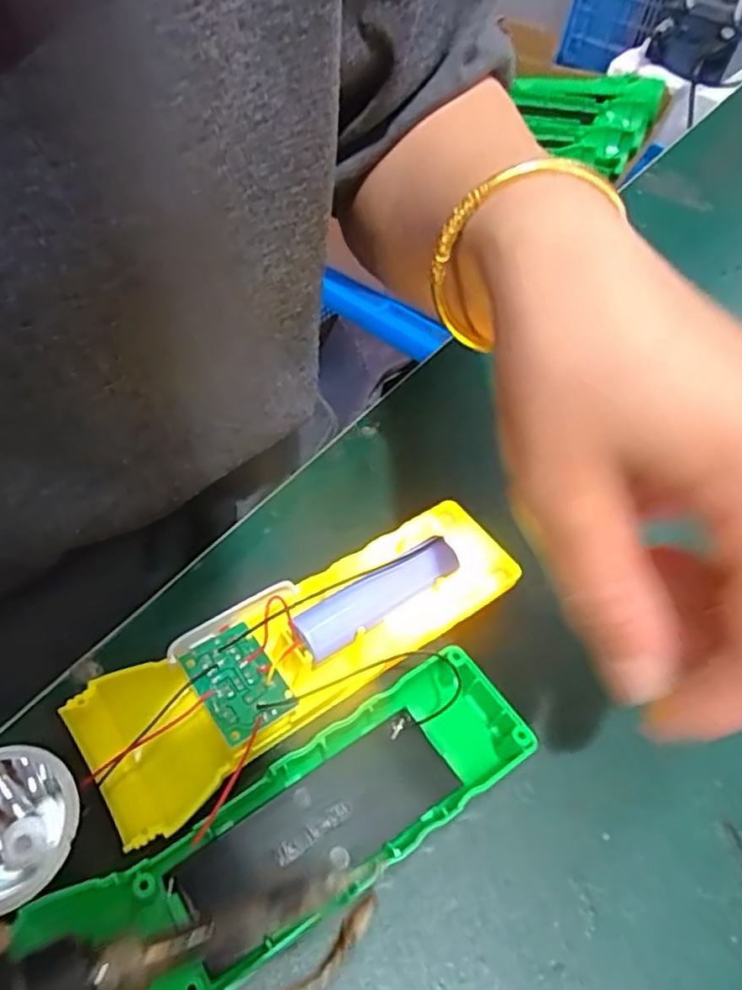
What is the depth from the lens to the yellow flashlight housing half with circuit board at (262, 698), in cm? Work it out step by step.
Opposite edges: (96, 783), (466, 512)
Real size across the view ≈ 16.3 cm
Size in pixels = √((466 - 96)² + (783 - 512)²) = 459 px
Focal length ≈ 660 px
Depth = focal length × real size / size in pixels = 660 × 16.3 / 459 = 23.4 cm
